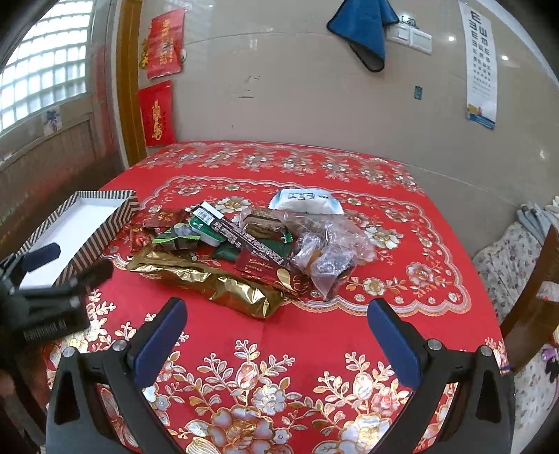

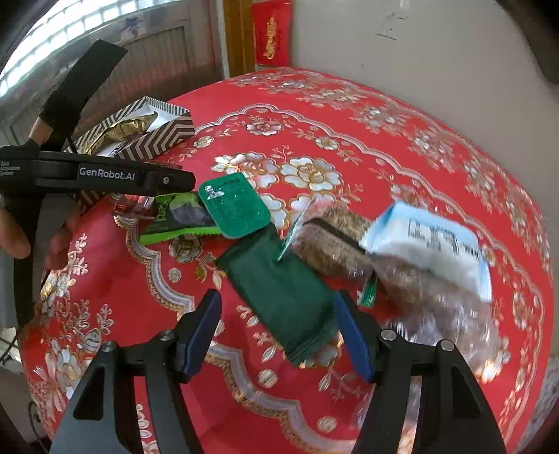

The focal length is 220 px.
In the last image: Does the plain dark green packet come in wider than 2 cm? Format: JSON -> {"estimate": true}
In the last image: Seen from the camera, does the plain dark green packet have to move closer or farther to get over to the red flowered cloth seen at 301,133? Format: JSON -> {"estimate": "farther"}
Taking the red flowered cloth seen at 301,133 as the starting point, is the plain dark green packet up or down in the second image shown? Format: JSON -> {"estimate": "down"}
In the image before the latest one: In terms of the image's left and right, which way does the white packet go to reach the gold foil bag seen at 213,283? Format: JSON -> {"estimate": "left"}
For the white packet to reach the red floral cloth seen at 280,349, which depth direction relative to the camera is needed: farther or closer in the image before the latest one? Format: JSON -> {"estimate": "closer"}
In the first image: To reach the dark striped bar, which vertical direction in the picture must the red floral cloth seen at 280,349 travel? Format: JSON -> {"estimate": "up"}
